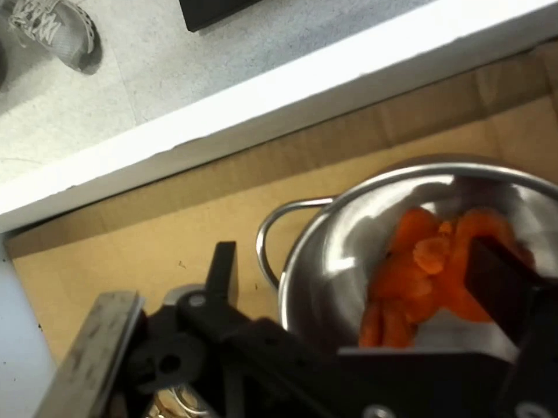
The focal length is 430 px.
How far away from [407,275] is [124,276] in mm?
175

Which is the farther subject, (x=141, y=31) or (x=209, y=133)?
(x=141, y=31)

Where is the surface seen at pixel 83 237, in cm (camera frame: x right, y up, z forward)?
(-12.1, -1.8, 26.6)

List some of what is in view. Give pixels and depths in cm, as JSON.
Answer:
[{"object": "metal pot", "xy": [343, 262], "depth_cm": 19.9}, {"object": "orange plush toy", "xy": [412, 284], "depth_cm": 16.5}]

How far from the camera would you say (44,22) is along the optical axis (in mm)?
758

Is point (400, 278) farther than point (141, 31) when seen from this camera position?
No

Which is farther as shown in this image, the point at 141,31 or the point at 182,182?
the point at 141,31

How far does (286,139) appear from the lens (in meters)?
0.208

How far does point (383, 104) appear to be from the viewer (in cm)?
18.6

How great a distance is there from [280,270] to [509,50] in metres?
0.142

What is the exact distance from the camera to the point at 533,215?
0.163 m

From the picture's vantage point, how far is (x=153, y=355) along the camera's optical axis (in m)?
0.104

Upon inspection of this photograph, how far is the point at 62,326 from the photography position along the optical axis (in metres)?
0.286

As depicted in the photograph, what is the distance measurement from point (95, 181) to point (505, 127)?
16.6 centimetres

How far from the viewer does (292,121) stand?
0.562ft

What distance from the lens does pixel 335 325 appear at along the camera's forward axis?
7.92 inches

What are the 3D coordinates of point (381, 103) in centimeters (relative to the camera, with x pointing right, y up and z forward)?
(4.5, 4.6, 18.6)

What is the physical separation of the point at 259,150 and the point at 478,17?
0.120 metres
